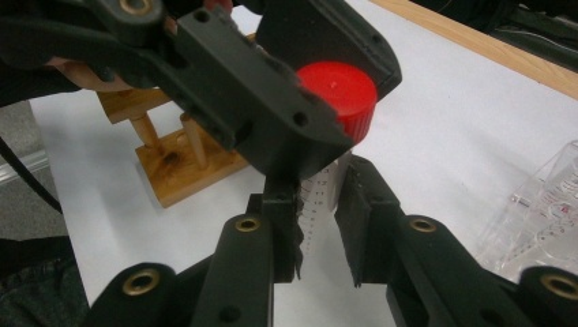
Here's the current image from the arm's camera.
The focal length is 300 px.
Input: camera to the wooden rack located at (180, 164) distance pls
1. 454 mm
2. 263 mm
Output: 2
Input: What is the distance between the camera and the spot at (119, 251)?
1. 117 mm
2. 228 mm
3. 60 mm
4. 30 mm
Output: 2
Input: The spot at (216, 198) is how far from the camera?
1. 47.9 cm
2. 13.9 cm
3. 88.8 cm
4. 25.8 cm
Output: 4
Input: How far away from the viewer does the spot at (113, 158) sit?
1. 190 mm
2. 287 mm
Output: 2
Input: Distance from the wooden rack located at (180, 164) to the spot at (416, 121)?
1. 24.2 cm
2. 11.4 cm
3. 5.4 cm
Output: 1
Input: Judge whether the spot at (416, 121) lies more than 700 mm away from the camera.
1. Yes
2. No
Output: 2
